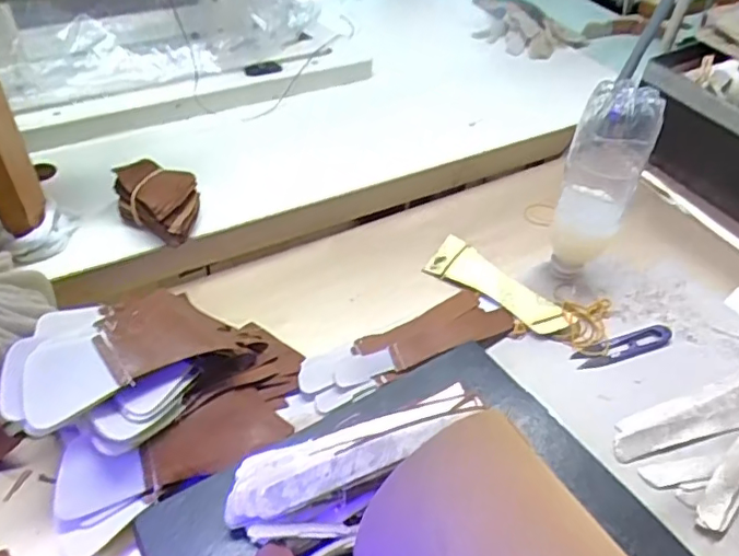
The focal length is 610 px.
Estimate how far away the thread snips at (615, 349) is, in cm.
56.2
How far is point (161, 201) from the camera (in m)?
0.574
